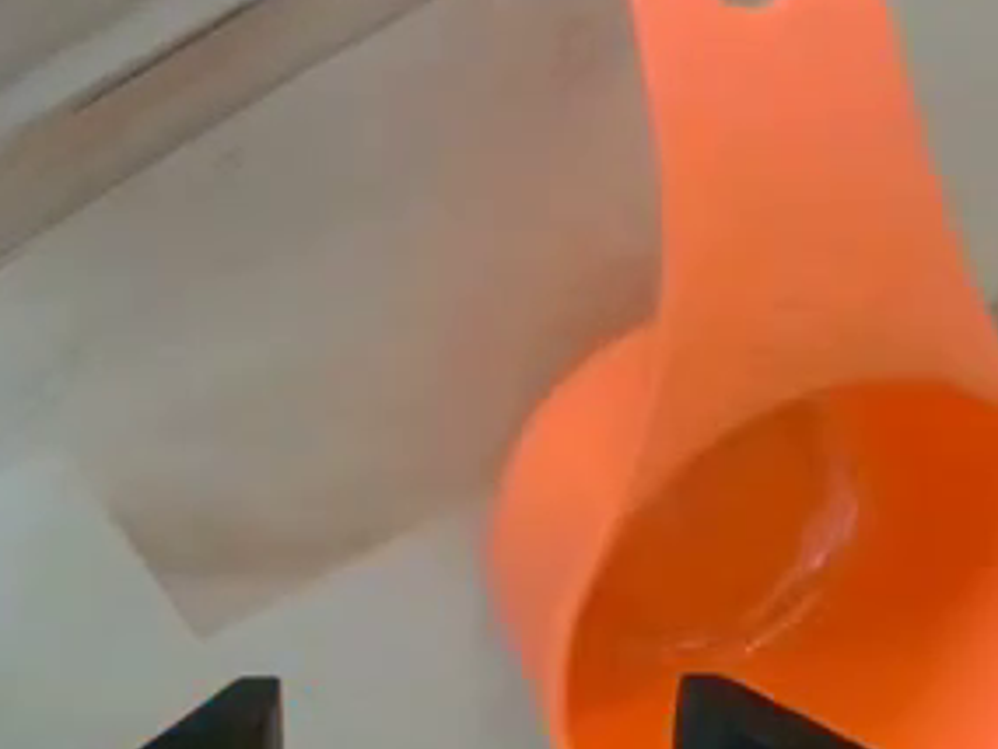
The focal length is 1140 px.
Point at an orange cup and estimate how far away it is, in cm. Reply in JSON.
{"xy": [796, 523], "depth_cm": 20.1}
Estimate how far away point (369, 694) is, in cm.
21.6
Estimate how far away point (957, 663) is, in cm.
18.0
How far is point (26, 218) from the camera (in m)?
0.167
